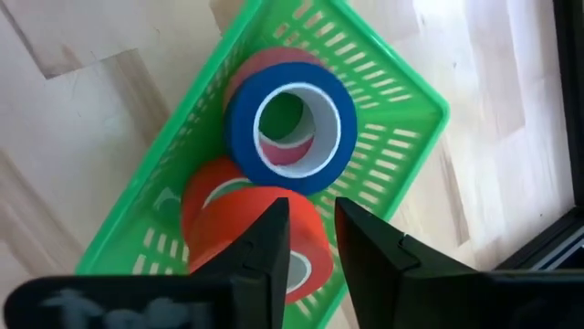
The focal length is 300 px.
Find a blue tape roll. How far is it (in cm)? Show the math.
Pixel: (301, 79)
Edges: (227, 112), (356, 139)
Size in the image = sqrt((356 - 227)**2 + (139 - 112)**2) = 132 px
Physical size ~ 6.0 cm
Distance from the camera = focal length * physical size / size in the image = 300 * 6.0 / 132 = 13.6 cm
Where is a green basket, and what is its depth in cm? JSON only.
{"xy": [137, 247], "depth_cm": 16.6}
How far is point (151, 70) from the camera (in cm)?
15.5
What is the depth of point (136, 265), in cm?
16.7
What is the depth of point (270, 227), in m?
0.082
